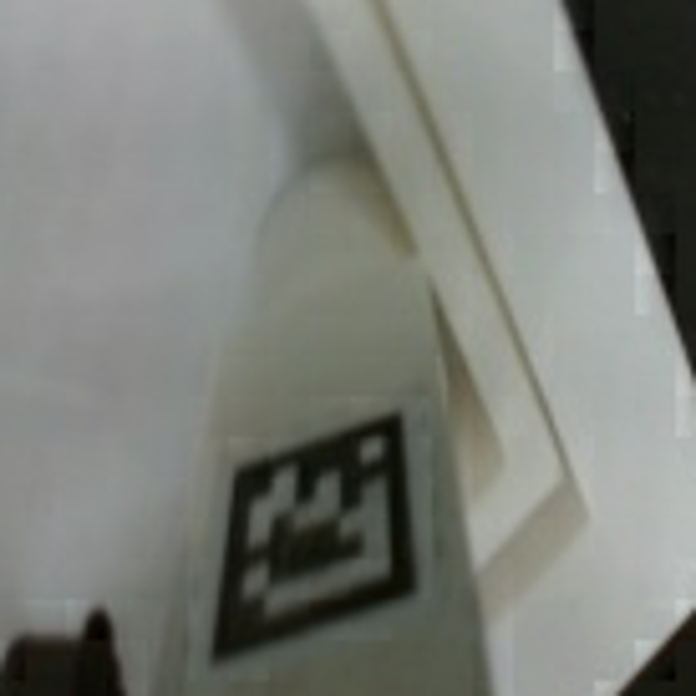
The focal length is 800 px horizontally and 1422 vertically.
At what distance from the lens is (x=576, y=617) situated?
13.3 cm

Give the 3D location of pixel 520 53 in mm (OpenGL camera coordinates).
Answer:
(25, 24, -112)

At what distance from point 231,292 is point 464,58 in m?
0.054

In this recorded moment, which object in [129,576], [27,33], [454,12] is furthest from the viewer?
[129,576]

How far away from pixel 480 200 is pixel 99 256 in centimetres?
6.9

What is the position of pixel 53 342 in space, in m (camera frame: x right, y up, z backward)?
(-0.053, 0.001, -0.148)

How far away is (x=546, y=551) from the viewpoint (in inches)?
5.13

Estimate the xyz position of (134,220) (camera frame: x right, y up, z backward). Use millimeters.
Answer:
(-37, 13, -143)

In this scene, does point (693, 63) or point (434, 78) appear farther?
point (693, 63)

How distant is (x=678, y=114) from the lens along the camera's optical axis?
0.143 meters

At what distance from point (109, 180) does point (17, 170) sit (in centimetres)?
1.5

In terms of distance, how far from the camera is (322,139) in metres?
0.140

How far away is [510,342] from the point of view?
0.400ft

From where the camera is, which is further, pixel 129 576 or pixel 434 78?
pixel 129 576

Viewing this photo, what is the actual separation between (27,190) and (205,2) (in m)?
0.036

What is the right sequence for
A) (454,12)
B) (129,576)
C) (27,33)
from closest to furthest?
(454,12) < (27,33) < (129,576)

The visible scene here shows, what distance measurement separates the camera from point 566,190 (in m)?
0.116

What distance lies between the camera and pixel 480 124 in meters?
0.114

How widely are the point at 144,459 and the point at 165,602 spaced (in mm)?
18

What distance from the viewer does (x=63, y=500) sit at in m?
0.156

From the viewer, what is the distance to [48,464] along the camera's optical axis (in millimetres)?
154

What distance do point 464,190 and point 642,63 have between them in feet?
0.154

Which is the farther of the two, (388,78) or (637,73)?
(637,73)
